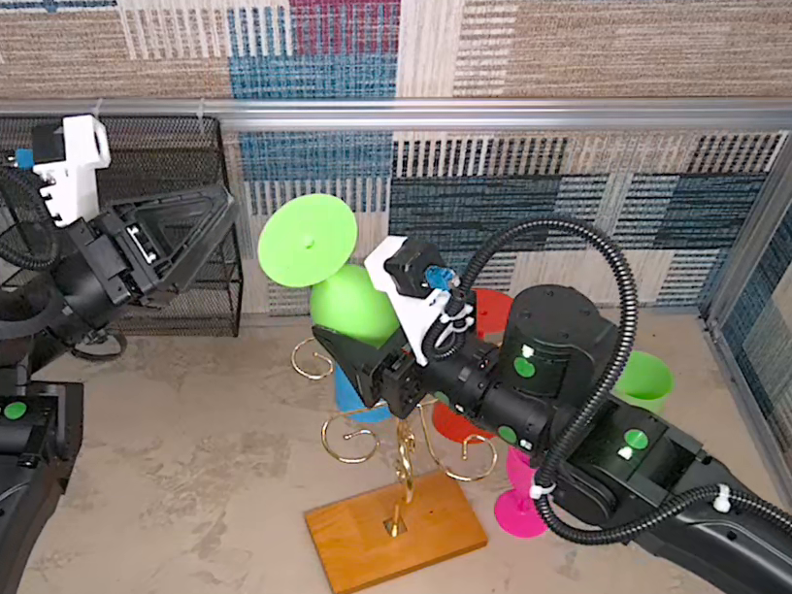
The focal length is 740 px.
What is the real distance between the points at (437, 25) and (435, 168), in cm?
20.8
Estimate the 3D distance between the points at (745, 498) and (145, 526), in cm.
74.5
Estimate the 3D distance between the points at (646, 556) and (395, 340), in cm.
59.6
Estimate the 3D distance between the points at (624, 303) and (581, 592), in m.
0.60
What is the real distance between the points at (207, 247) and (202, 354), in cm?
64.1
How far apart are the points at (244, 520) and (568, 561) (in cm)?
43.0
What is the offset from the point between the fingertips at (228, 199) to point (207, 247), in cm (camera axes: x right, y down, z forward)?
-1.9, 3.1, 2.2
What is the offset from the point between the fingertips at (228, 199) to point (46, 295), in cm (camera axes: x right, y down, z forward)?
-12.4, 7.1, -1.7
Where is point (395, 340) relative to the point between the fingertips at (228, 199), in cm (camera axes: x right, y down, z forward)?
12.2, 9.9, 2.4
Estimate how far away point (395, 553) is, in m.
0.98
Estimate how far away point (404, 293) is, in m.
0.51
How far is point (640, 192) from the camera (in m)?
1.10
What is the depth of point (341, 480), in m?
1.03
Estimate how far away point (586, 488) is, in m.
0.48
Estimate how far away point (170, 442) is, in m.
1.08
